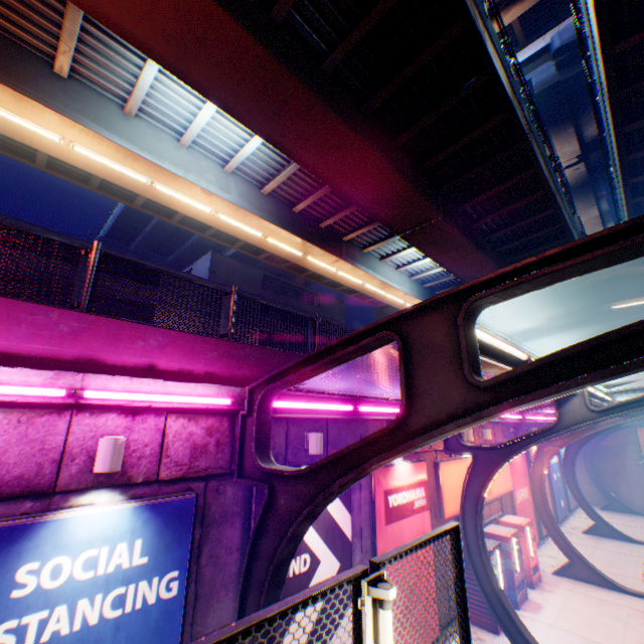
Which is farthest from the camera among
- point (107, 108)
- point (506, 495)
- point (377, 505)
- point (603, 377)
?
point (506, 495)

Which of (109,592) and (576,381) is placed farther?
(109,592)

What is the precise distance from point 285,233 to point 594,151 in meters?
32.5

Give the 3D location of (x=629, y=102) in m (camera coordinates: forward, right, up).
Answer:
(10.48, 10.00, 7.15)

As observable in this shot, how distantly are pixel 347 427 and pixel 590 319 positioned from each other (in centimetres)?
2820

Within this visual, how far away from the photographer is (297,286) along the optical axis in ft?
121

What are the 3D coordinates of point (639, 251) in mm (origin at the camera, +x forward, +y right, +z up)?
(2314, 2282, 510)

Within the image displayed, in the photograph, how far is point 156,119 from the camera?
1098 centimetres

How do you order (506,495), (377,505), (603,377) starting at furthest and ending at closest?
(506,495) → (377,505) → (603,377)

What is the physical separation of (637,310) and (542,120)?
16.8 metres

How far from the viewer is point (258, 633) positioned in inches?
54.5

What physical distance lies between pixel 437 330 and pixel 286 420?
4.34 m

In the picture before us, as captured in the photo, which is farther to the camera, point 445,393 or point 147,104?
point 147,104

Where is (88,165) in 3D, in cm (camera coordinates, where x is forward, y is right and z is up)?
(1087, -790, 528)

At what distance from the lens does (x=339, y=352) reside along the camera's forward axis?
3.98 m

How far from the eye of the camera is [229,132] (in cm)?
1133

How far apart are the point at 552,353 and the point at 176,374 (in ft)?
16.6

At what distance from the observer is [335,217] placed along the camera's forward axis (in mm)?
15594

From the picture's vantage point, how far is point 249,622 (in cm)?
135

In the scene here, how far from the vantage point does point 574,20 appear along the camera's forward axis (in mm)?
11250

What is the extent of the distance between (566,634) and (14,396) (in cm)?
1415

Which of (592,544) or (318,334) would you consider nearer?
(318,334)

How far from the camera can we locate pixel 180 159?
451 inches
